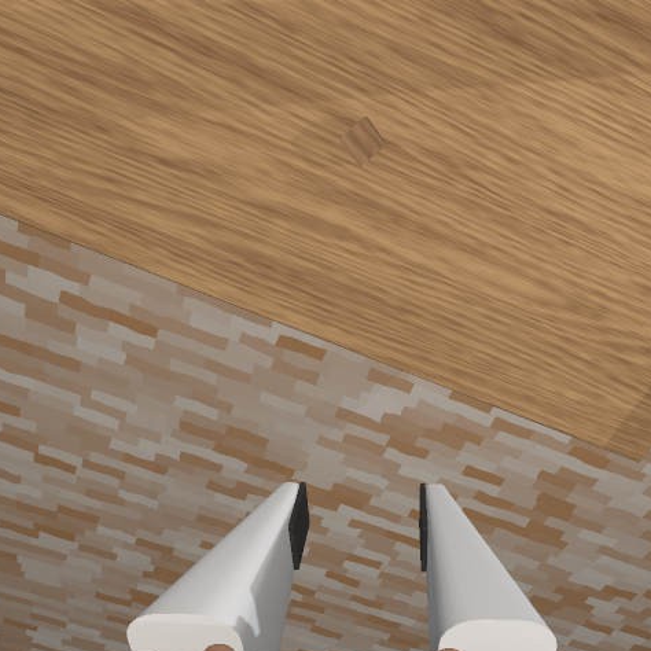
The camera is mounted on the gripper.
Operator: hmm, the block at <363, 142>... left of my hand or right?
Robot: left
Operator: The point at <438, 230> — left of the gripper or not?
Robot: No
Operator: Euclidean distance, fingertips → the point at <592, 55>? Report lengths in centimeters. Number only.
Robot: 38.0
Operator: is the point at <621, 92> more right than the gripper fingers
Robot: Yes
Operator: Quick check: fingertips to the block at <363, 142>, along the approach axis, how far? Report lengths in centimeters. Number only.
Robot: 29.3
